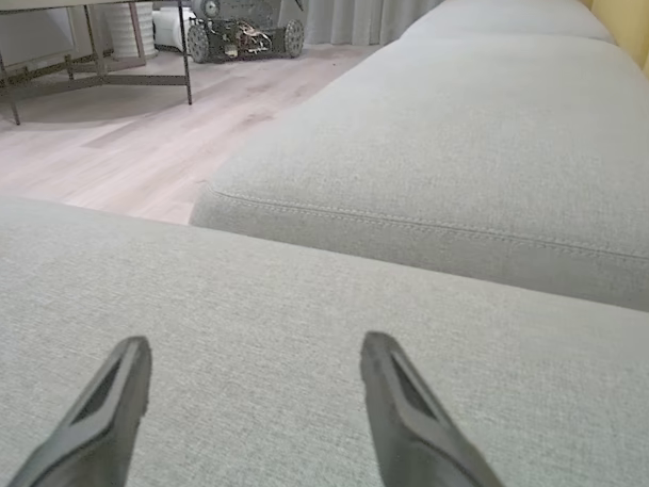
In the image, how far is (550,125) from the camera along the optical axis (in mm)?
662

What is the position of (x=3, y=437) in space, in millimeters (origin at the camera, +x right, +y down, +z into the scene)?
(-136, 82, 198)

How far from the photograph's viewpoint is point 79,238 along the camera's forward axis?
0.383 m

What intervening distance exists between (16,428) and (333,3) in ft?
12.393

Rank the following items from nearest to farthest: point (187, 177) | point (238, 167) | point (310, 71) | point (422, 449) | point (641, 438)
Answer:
point (422, 449), point (641, 438), point (238, 167), point (187, 177), point (310, 71)

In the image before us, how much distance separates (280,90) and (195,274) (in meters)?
2.309

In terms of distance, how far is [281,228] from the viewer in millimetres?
543

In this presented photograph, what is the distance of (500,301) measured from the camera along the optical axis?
0.320 m

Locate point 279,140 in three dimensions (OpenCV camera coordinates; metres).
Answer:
(-0.055, -0.122, 0.646)

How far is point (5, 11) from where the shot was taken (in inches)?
74.05

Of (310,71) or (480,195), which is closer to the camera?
(480,195)

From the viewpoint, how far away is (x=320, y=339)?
268 millimetres

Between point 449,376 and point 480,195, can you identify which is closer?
point 449,376

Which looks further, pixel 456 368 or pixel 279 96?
pixel 279 96

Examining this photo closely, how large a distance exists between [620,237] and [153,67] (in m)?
3.043

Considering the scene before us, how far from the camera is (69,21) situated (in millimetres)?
2637

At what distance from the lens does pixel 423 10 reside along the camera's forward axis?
350.4cm

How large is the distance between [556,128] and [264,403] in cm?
55.5

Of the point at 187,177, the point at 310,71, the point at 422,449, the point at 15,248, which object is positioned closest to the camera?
the point at 422,449

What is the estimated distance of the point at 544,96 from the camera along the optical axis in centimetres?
78.0

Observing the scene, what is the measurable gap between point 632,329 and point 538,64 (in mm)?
804

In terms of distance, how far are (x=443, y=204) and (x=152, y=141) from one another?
1534 mm

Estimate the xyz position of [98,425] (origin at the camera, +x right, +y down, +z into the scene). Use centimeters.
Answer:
(-3.6, 2.9, 7.7)
